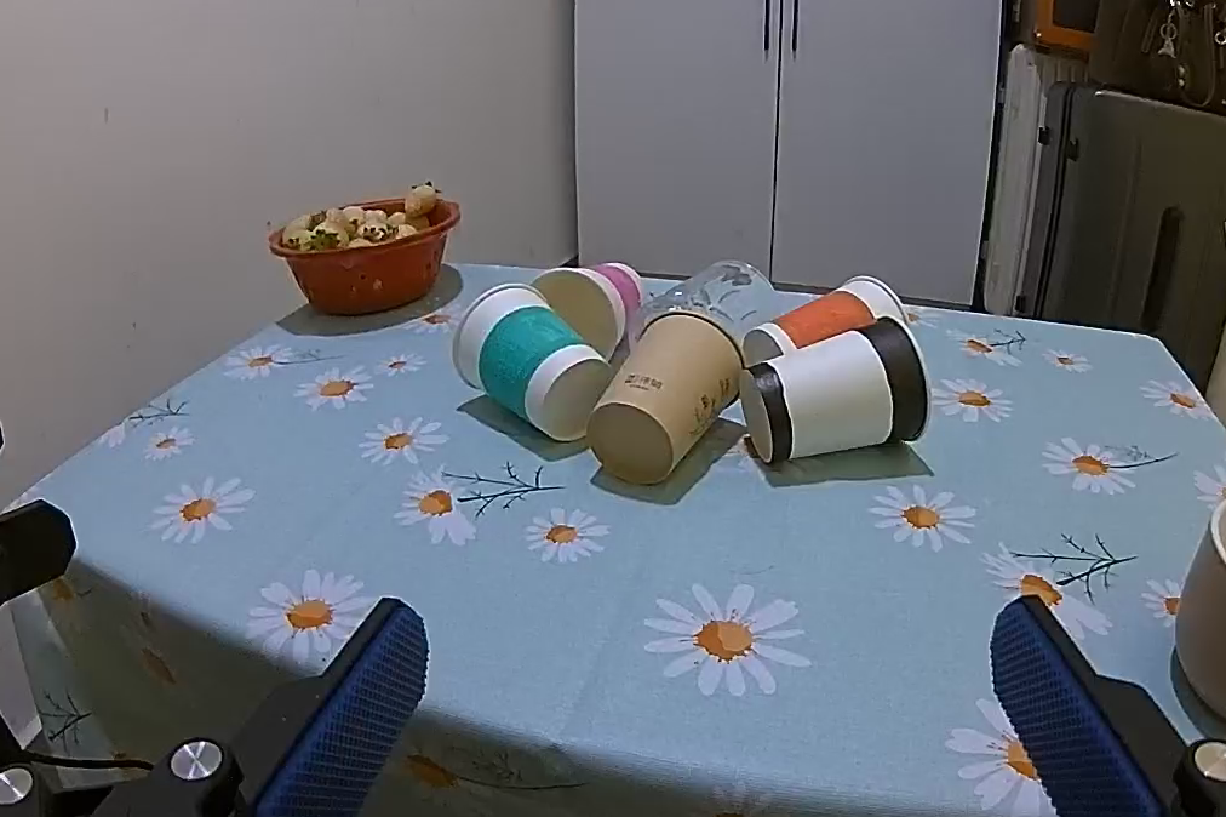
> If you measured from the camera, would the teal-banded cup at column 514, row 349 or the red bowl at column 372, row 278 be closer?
the teal-banded cup
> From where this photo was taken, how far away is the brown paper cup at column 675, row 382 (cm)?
about 38.9 cm
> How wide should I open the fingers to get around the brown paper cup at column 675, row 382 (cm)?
about 5.4 cm
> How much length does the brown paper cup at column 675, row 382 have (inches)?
about 4.0 in
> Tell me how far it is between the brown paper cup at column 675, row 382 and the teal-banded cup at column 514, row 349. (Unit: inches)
about 4.0 in
